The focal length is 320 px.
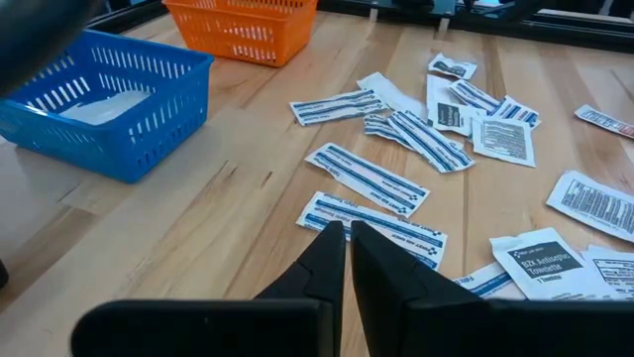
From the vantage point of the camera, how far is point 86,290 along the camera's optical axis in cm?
16.6

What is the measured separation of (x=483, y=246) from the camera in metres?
0.195

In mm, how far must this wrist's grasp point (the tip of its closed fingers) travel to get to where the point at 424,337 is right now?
60

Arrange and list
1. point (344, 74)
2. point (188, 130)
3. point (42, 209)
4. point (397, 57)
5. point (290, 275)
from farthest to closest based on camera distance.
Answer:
point (397, 57) > point (344, 74) > point (188, 130) > point (42, 209) > point (290, 275)

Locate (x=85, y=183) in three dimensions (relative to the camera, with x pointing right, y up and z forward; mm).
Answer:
(-163, -2, 222)

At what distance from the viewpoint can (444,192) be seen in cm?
22.8

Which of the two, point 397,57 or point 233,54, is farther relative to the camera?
point 397,57

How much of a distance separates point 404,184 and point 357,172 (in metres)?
0.036

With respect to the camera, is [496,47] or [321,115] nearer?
[321,115]

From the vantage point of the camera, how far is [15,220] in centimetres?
19.7

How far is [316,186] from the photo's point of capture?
229mm

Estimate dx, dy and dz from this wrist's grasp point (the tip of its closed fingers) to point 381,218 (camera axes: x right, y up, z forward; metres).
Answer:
(0.030, -0.005, 0.098)

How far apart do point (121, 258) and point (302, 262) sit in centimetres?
15.4

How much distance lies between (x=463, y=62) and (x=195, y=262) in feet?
1.201

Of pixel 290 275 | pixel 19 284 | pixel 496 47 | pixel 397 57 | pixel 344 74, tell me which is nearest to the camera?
pixel 290 275

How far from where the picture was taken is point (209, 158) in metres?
0.248

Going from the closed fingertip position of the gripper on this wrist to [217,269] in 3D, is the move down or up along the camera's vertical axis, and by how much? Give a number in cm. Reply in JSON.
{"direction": "down", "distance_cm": 3.0}

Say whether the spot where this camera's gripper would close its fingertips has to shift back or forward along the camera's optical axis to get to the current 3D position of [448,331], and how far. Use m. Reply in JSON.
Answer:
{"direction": "back", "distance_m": 0.066}

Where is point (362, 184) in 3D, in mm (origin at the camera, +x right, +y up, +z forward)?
(31, -2, 231)

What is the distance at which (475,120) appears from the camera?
290mm

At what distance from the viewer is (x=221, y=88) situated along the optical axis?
1.073ft

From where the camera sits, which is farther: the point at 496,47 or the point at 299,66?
the point at 496,47

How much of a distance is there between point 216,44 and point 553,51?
442mm

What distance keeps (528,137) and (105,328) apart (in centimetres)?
32.1

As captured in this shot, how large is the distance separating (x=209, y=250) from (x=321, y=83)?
0.726 feet

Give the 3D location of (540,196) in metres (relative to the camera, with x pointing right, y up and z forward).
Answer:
(0.159, -0.011, 0.228)

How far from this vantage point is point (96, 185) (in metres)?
0.222
